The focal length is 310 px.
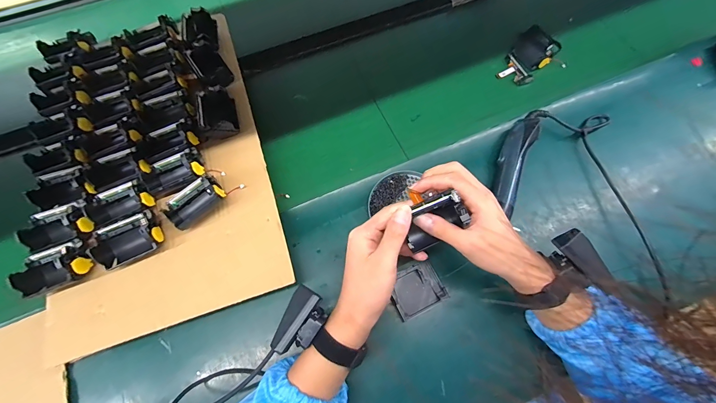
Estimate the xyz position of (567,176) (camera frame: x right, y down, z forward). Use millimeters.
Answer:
(332, -39, 492)

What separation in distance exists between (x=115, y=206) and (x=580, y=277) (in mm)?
574

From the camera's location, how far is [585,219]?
1.516 ft

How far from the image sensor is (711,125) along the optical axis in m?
0.512

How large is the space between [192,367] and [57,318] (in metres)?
0.168

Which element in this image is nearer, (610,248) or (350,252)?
(350,252)

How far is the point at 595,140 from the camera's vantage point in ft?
1.623

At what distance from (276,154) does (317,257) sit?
189 millimetres

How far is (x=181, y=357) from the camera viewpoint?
0.408 m

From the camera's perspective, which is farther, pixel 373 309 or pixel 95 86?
pixel 95 86

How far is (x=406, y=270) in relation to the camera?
16.76 inches

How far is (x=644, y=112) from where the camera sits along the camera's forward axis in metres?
0.521

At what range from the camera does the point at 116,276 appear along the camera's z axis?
1.263 ft

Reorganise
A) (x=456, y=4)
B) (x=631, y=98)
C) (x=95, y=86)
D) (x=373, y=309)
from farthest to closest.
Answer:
(x=456, y=4)
(x=631, y=98)
(x=95, y=86)
(x=373, y=309)

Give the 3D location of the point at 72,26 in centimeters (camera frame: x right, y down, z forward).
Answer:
(-61.1, -37.4, 66.4)

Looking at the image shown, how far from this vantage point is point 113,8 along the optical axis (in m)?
0.685

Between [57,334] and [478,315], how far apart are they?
0.524 metres

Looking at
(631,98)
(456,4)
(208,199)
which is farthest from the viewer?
(456,4)

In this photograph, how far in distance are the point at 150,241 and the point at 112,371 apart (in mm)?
182

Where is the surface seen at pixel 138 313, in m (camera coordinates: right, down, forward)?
(-0.270, 0.138, 0.381)

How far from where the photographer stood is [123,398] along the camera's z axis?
39.2 centimetres

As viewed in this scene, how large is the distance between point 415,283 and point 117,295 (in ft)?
1.246

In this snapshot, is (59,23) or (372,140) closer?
(372,140)
